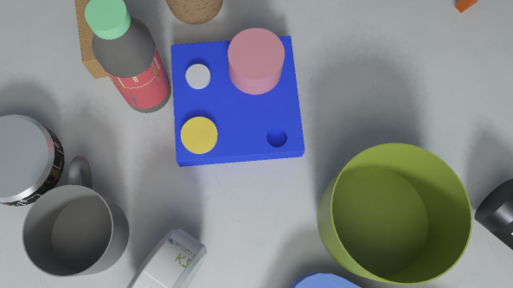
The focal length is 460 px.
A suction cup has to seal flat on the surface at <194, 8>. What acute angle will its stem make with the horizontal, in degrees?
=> 5 deg.
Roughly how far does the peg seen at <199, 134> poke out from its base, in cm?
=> 0.7 centimetres.
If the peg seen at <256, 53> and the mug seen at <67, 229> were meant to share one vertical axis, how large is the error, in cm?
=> 22.6 centimetres.
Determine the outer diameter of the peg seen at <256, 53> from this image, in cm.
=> 5.3 centimetres.
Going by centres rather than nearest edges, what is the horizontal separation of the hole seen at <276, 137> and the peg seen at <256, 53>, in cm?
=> 7.3 centimetres.
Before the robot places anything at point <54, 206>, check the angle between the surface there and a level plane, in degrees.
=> 89 deg.
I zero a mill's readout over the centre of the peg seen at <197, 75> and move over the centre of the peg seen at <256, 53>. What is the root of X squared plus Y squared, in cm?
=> 5.7 centimetres.
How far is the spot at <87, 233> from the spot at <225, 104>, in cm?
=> 18.2 centimetres.
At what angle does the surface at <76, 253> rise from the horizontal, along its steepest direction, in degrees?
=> 0 deg.
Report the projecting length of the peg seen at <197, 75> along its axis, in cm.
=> 0.6 centimetres.
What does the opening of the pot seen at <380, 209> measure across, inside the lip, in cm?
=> 11.0 centimetres.
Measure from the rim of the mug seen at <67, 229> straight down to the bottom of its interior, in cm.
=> 5.8 centimetres.
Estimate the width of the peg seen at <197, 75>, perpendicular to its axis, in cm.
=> 2.4 centimetres.
